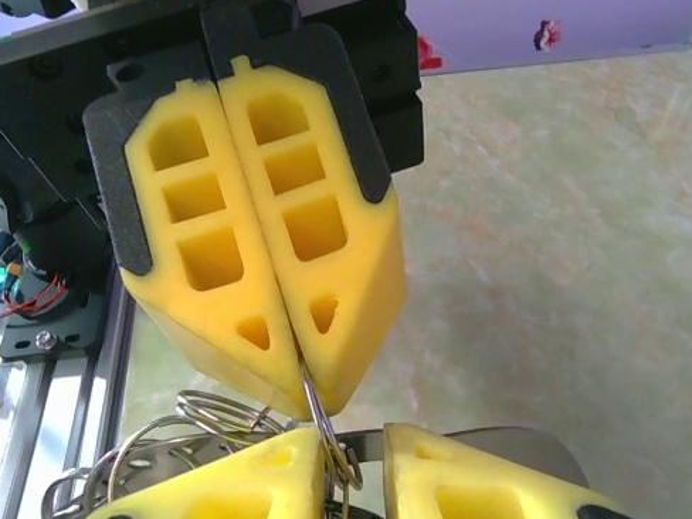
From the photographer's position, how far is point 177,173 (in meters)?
0.101

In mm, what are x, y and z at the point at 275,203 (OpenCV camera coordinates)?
(-13, -10, 99)

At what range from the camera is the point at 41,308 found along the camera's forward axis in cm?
41.5

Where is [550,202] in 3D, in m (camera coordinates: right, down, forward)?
(0.183, -0.051, 0.491)

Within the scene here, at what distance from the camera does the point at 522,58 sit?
2.442 ft

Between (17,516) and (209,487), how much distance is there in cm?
33.3

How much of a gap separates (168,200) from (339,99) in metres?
0.038

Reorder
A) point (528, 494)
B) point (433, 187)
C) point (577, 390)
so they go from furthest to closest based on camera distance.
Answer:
point (433, 187), point (577, 390), point (528, 494)

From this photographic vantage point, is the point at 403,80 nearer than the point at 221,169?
No

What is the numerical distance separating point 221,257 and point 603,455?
0.322 meters

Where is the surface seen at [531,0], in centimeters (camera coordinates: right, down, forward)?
(23.5, -32.8, 68.3)

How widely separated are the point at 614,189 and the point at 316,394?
48.4 centimetres

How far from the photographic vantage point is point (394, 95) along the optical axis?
6.00 inches

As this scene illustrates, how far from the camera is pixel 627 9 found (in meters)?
0.710

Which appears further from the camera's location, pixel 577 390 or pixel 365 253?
pixel 577 390

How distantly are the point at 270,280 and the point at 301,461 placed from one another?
0.102ft

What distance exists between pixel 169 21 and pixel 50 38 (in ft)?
0.084

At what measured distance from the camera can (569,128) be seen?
0.563m

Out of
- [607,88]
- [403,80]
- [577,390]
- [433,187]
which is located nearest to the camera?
[403,80]

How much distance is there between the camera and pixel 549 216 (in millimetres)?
480

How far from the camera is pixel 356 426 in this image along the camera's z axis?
14.12 inches

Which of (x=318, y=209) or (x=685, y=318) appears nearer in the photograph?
(x=318, y=209)

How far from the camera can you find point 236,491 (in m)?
0.073
